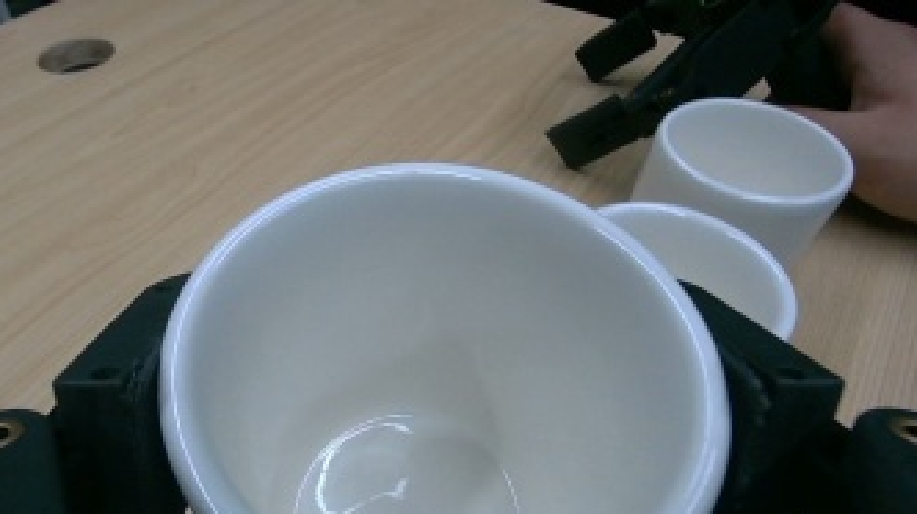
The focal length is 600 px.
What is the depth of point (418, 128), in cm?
33.5
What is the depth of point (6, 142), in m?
0.33
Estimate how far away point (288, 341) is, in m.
0.10
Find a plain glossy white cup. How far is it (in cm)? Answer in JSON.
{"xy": [448, 421], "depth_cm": 12.7}
